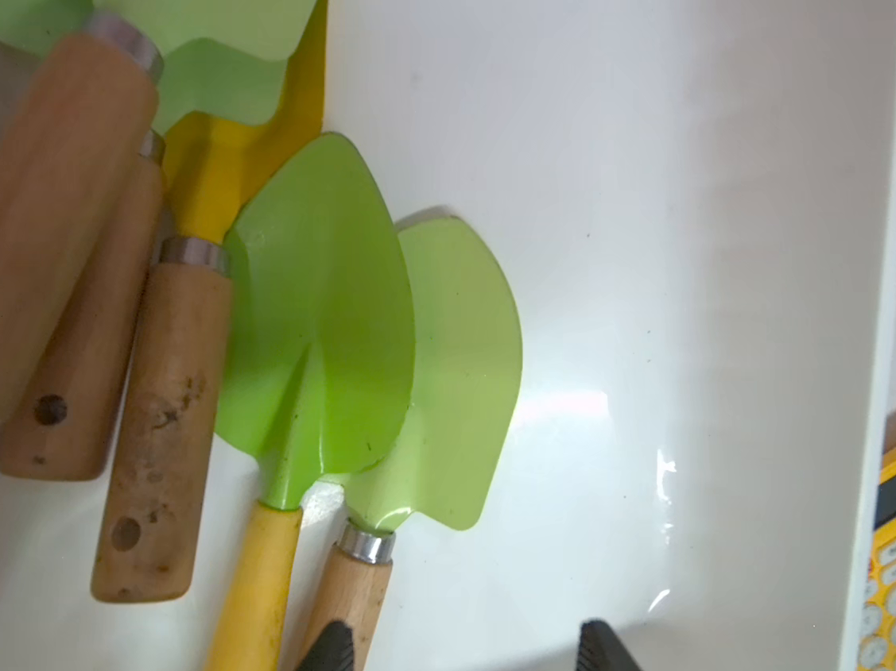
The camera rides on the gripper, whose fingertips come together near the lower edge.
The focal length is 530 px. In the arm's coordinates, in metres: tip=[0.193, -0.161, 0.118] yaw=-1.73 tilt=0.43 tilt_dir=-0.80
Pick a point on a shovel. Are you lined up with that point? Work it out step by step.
Shovel: at (432, 476)
Going straight down, the gripper lands at: (394, 476)
Offset right in the picture ≈ 0.013 m
Offset up in the picture ≈ 0.000 m
Picture right, in the arm's axes = (cos(yaw), sin(yaw)) = (cos(-1.73), sin(-1.73)) = (-0.159, -0.987)
Picture up, in the arm's axes = (-sin(yaw), cos(yaw)) = (0.987, -0.159)
Move = offset right × picture right + offset up × picture up = 0.013 × (-0.159, -0.987) + 0.000 × (0.987, -0.159) = (-0.002, -0.013) m
Goal = tip + move = (0.193, -0.161) + (-0.002, -0.013) = (0.191, -0.174) m
Distance to move = √((-0.002)² + (-0.013)²) = 0.013 m
Lined up (within 0.02 m)? 0.013 < 0.02, so yes
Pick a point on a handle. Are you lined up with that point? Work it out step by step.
Handle: at (151, 522)
Going straight down, the gripper lands at: (394, 476)
Offset right in the picture ≈ -0.063 m
Offset up in the picture ≈ 0.009 m (measured parallel to the ground, though from here the point appears below the landing spot)
Picture right, in the arm's axes = (cos(yaw), sin(yaw)) = (cos(-1.73), sin(-1.73)) = (-0.159, -0.987)
Picture up, in the arm's axes = (-sin(yaw), cos(yaw)) = (0.987, -0.159)
Move = offset right × picture right + offset up × picture up = -0.063 × (-0.159, -0.987) + 0.009 × (0.987, -0.159) = (0.019, 0.061) m
Goal = tip + move = (0.193, -0.161) + (0.019, 0.061) = (0.212, -0.100) m
Distance to move = √(0.019² + 0.061²) = 0.064 m
Lined up (within 0.02 m)? 0.064 ≥ 0.02, so no
